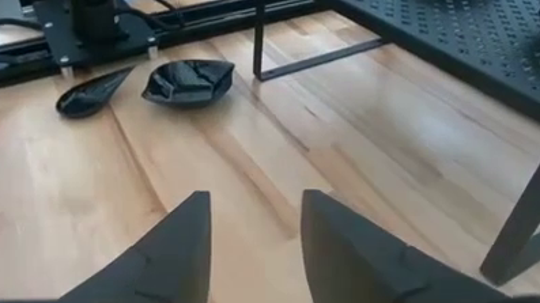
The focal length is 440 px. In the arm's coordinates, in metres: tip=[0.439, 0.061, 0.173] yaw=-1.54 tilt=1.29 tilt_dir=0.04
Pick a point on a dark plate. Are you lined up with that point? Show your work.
Dark plate: at (187, 84)
Spot straight below the gripper: below the picture
Error right in the picture ≈ -0.049 m
Error up in the picture ≈ 0.322 m
Picture right, in the arm's axes = (cos(yaw), sin(yaw)) = (cos(-1.54), sin(-1.54)) = (0.031, -1.000)
Picture up, in the arm's axes = (-sin(yaw), cos(yaw)) = (1.000, 0.031)
Move = error right · picture right + error up · picture up = -0.049 · (0.031, -1.000) + 0.322 · (1.000, 0.031) = (0.320, 0.059) m
Target = tip + move = (0.439, 0.061) + (0.320, 0.059) = (0.759, 0.120) m
Length of the move = √(0.320² + 0.059²) = 0.325 m
Lined up (within 0.02 m)? 0.325 ≥ 0.02, so no
